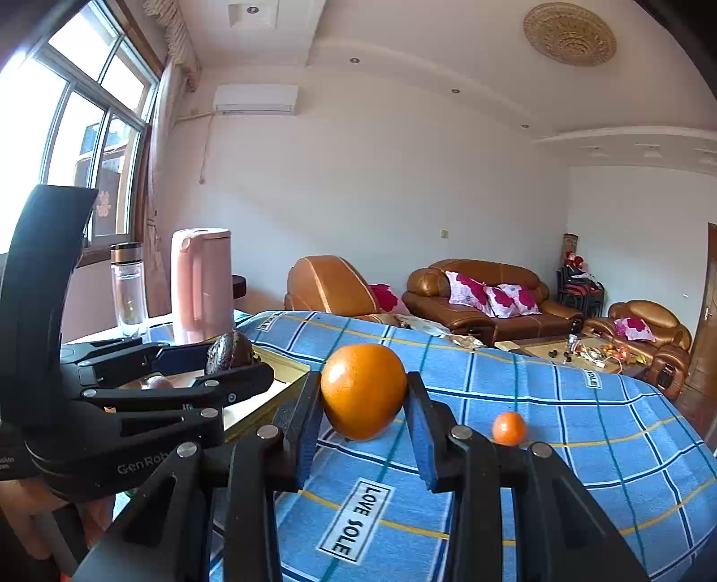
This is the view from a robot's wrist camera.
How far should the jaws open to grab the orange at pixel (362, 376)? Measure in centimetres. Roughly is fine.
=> 3 centimetres
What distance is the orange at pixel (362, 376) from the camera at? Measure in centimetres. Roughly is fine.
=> 10 centimetres
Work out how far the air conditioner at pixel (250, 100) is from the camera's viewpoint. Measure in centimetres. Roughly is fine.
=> 181 centimetres
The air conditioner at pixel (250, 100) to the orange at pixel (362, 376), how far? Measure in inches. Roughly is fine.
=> 109 inches
